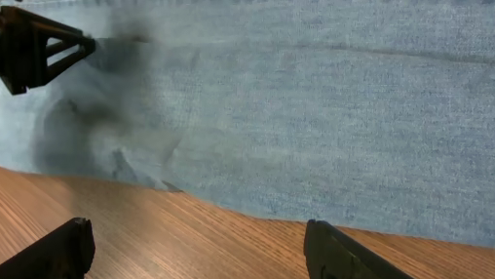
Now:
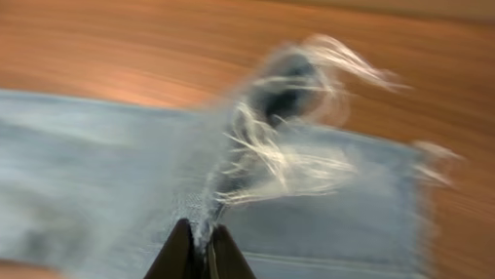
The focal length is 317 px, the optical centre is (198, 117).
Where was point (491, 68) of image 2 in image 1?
out of view
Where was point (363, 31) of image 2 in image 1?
out of view
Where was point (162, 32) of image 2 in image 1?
out of view
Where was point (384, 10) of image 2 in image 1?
out of view
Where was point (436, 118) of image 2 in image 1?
out of view
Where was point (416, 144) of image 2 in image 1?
out of view
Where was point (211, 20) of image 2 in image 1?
out of view
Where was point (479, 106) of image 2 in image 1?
out of view
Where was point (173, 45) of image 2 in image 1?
out of view
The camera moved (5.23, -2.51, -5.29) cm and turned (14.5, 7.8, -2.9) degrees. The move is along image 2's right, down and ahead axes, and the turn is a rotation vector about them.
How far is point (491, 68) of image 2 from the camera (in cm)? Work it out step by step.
In image 1: out of view, so can't triangulate
Depth by eye ≈ 27.4 cm
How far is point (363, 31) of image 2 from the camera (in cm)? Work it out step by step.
In image 1: out of view, so can't triangulate
Depth by eye ≈ 32.8 cm
